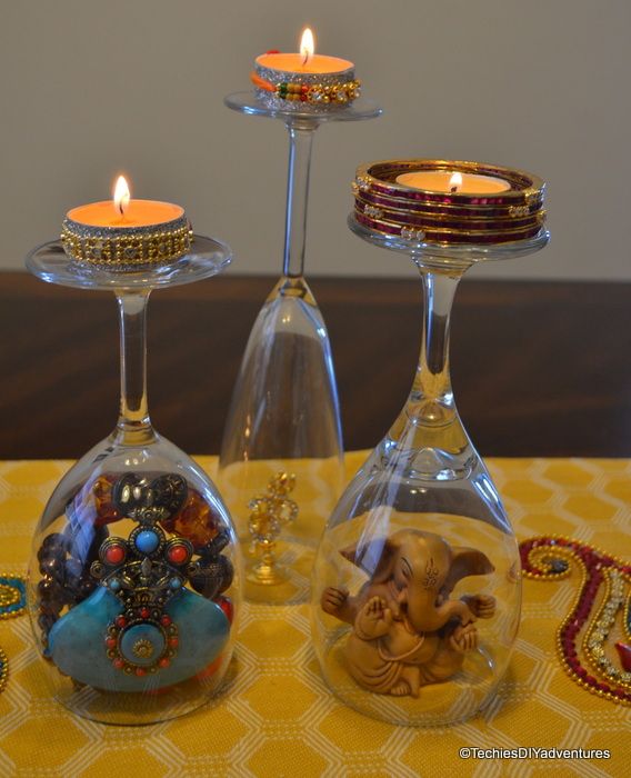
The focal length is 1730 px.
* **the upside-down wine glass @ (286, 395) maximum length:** 22.8 centimeters
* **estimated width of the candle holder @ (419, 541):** 7.6 centimeters
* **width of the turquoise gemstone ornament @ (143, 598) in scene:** 7.4 centimeters
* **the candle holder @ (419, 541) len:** 18.8 centimeters
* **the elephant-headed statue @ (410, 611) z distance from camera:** 67.1 centimeters
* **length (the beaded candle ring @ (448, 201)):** 6.8 centimeters
